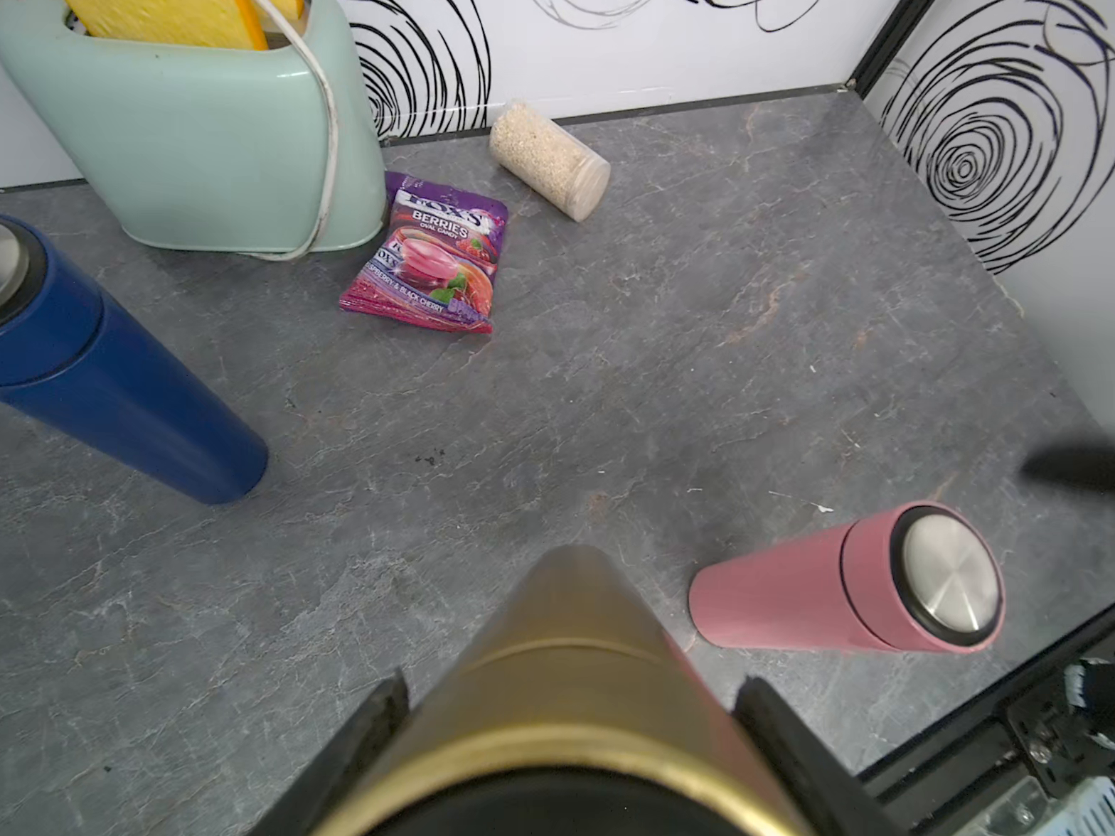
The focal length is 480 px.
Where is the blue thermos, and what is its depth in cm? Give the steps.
Pixel: (74, 354)
Edge pixels: (43, 422), (108, 292)
Size in pixels = sqrt((108 - 43)^2 + (422 - 292)^2) = 145 px
Real size: about 6.5 cm
Distance = focal length * real size / size in pixels = 480 * 6.5 / 145 = 21.5 cm
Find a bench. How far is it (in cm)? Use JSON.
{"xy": [702, 333], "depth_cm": 52.3}
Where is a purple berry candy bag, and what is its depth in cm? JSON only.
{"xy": [434, 259], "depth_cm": 44.5}
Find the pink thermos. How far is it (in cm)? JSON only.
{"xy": [843, 583], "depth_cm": 23.9}
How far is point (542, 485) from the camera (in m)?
0.431
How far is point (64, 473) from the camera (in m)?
0.367
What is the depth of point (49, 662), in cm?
32.6
